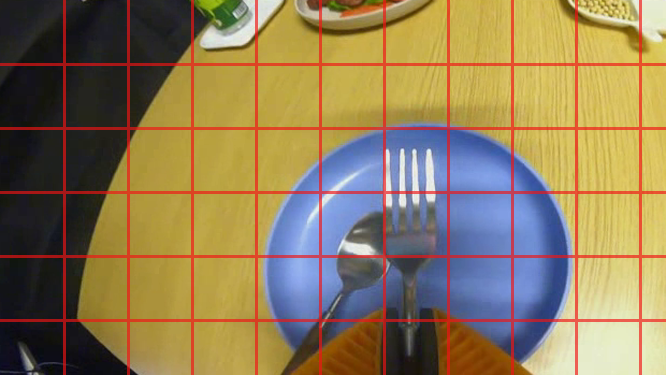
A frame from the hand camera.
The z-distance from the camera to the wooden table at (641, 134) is 7.4 inches.
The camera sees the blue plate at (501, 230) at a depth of 8.3 inches.
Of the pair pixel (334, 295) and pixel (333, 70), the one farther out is pixel (333, 70).
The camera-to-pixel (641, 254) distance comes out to 6.3 inches.
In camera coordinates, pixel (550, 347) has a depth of 6.7 inches.
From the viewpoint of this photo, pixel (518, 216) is 8.1 inches away.
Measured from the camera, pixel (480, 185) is 9.0 inches away.
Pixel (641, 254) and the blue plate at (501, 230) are 4.1 inches apart.
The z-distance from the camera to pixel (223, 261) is 12.4 inches.
